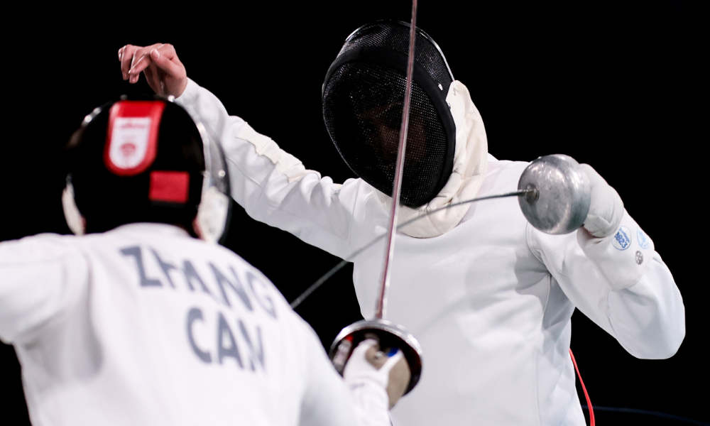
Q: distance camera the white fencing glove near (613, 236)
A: 147.3 centimetres.
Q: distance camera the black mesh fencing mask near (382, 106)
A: 167.2 centimetres.
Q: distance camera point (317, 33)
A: 232.8 centimetres.
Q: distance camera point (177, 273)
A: 110.9 centimetres.
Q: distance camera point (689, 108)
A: 217.8 centimetres.
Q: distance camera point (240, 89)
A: 232.2 centimetres.
